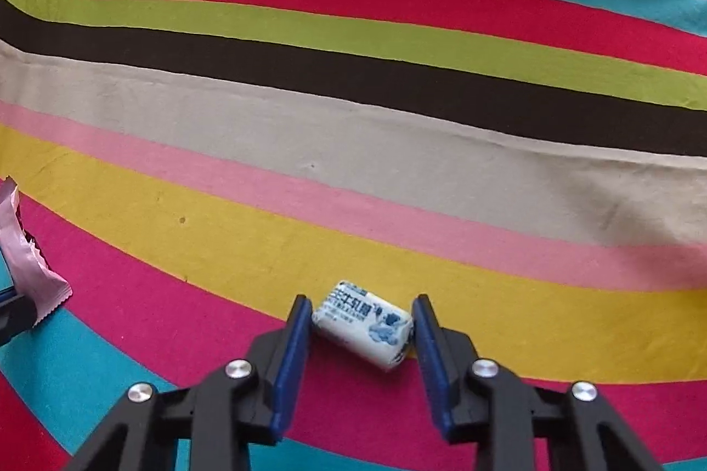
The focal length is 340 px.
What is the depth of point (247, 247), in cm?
14.5
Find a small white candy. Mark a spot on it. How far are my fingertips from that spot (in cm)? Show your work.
Where the fingertips would meet: pixel (367, 315), depth ≈ 12.9 cm
Small white candy: pixel (363, 329), depth ≈ 11.2 cm
Forward = object depth - fingertip depth = 11.2 - 12.9 = -1.7 cm
Right of the fingertips ≈ -0.1 cm
Down from the fingertips ≈ 0.0 cm
Distance = √(forward² + right² + down²) = √((-1.7)² + (-0.1)² + 0.0²) = 1.7 cm
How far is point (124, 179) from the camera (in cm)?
16.4
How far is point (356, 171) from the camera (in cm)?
17.0
